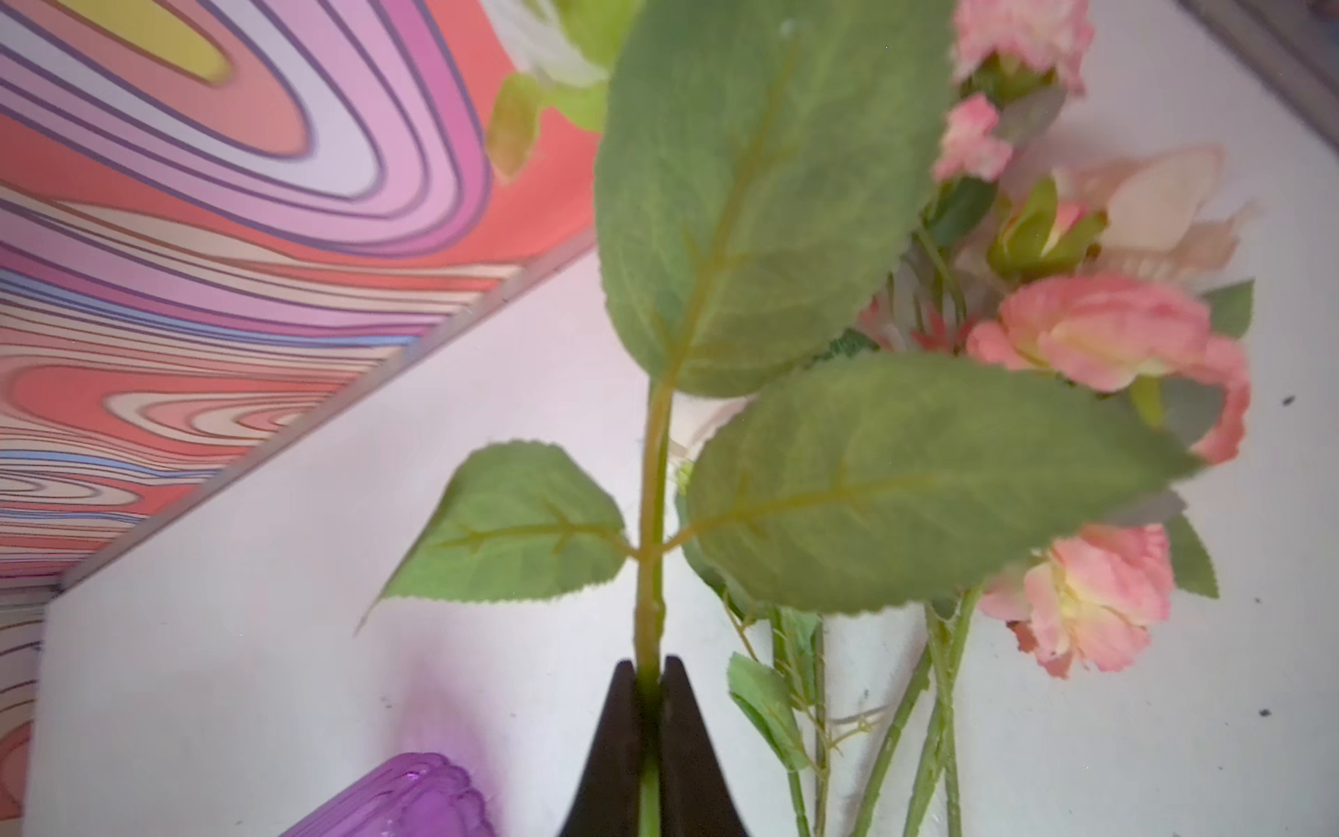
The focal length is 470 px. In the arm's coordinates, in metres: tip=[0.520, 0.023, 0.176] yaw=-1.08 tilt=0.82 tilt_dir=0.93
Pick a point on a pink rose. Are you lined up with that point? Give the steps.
Pink rose: pixel (1081, 608)
Spot straight below the gripper: (771, 600)
Offset right in the picture ≈ 0.107 m
Offset up in the picture ≈ 0.006 m
Picture right, in the arm's axes = (cos(yaw), sin(yaw)) = (cos(-1.08), sin(-1.08)) = (0.471, -0.882)
Picture up, in the arm's axes = (-sin(yaw), cos(yaw)) = (0.882, 0.471)
Move = offset right · picture right + offset up · picture up = 0.107 · (0.471, -0.882) + 0.006 · (0.882, 0.471) = (0.056, -0.092) m
Goal = tip + move = (0.520, 0.023) + (0.056, -0.092) = (0.576, -0.069) m
Distance to move = √(0.056² + (-0.092)²) = 0.108 m
Lined up (within 0.02 m)? 0.108 ≥ 0.02, so no
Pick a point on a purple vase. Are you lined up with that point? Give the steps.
Purple vase: pixel (415, 797)
Spot straight below the gripper: (771, 600)
Offset right in the picture ≈ -0.185 m
Offset up in the picture ≈ -0.095 m
Picture right, in the arm's axes = (cos(yaw), sin(yaw)) = (cos(-1.08), sin(-1.08)) = (0.471, -0.882)
Picture up, in the arm's axes = (-sin(yaw), cos(yaw)) = (0.882, 0.471)
Move = offset right · picture right + offset up · picture up = -0.185 · (0.471, -0.882) + (-0.095) · (0.882, 0.471) = (-0.171, 0.118) m
Goal = tip + move = (0.520, 0.023) + (-0.171, 0.118) = (0.349, 0.141) m
Distance to move = √((-0.171)² + 0.118²) = 0.208 m
Lined up (within 0.02 m)? 0.208 ≥ 0.02, so no
